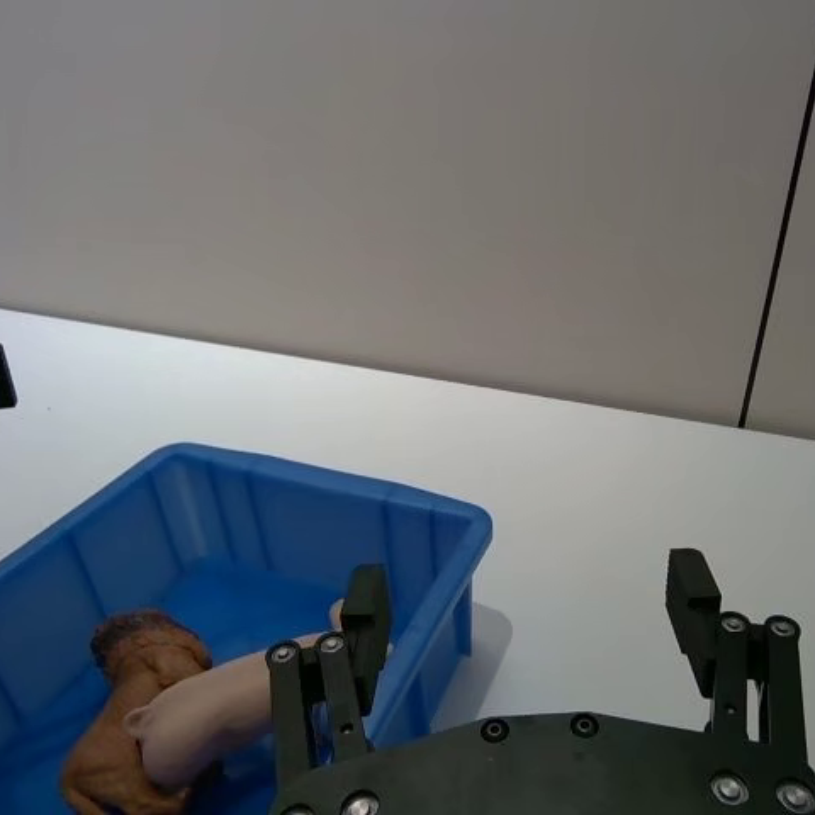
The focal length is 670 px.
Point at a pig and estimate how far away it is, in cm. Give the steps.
Position in the image: (221, 696)
Endpoints: (185, 680), (228, 751)
Apparent span = √((228 − 185)² + (751 − 680)²) = 83 px
True span ≈ 3.0 cm
Depth = focal length × true span ÷ apparent span = 670 × 3.0 ÷ 83 = 24.2 cm
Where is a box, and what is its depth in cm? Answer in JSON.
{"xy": [308, 491], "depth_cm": 31.6}
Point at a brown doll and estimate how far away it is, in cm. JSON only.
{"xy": [128, 654], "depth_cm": 26.8}
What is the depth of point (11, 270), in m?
0.632
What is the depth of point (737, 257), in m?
0.444
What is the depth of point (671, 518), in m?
0.403
